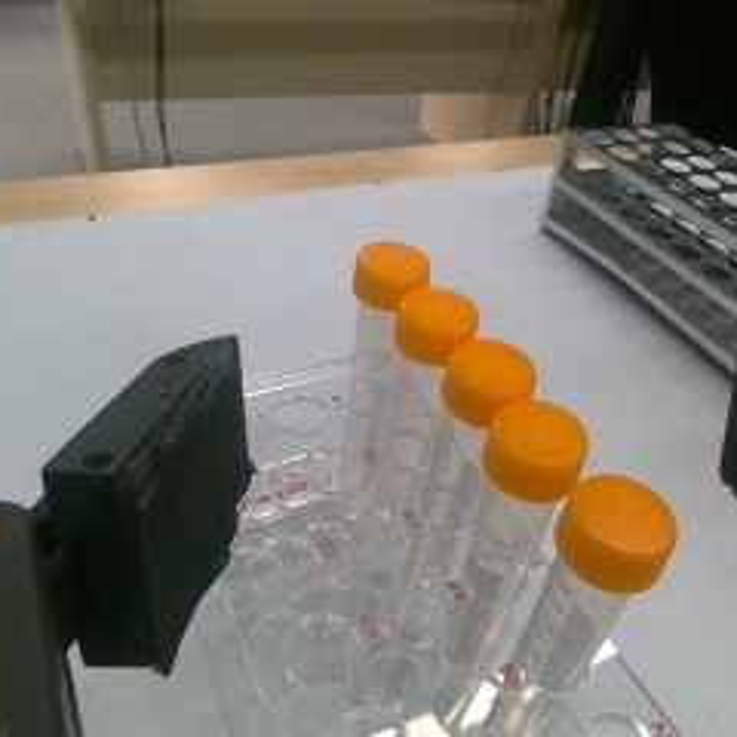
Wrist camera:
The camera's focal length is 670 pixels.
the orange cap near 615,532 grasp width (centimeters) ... 1.9
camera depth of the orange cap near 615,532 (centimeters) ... 12.0
